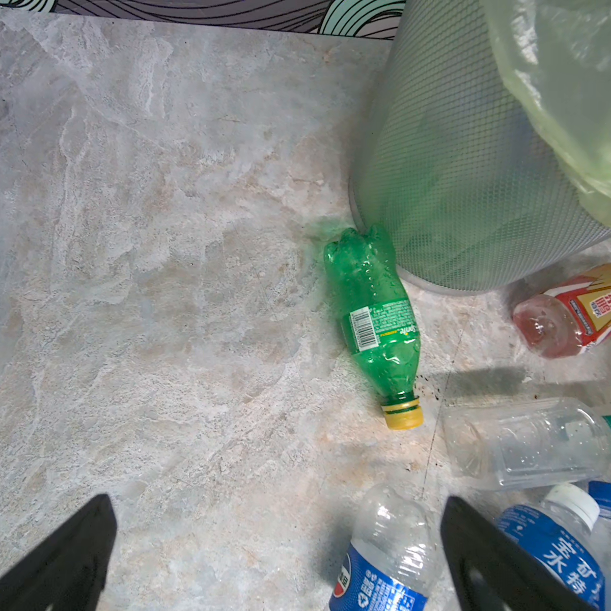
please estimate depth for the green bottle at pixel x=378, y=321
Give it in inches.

About 10.8in from the camera.

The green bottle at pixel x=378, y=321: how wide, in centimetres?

5.7cm, roughly.

